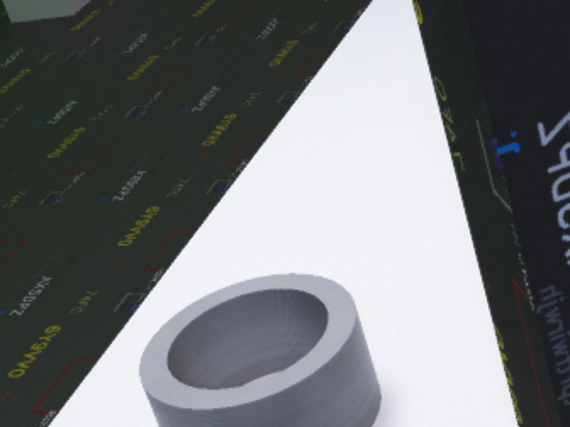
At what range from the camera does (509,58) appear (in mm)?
343

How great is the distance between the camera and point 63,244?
8.057 ft

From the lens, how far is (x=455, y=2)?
34.2 centimetres

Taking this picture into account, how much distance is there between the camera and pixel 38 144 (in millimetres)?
2911

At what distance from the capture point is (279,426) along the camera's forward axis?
58.2 cm
